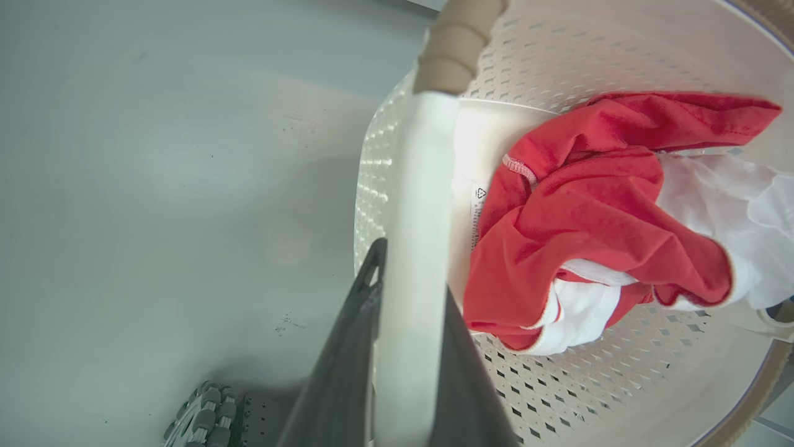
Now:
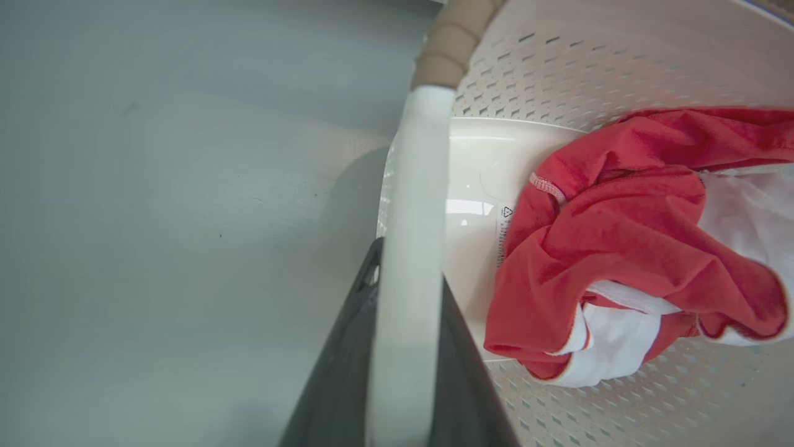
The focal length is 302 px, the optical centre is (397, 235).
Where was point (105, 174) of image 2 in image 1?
[125, 118]
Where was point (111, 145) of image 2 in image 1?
[127, 102]
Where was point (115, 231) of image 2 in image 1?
[133, 147]
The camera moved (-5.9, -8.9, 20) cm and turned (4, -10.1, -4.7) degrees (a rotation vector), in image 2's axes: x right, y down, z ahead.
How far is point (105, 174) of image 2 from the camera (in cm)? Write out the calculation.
In image 1: (125, 118)
Lens distortion: too large to triangulate
Depth ≈ 15.8 cm
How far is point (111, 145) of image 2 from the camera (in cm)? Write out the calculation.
In image 1: (127, 102)
Lens distortion: too large to triangulate
Depth ≈ 15.7 cm
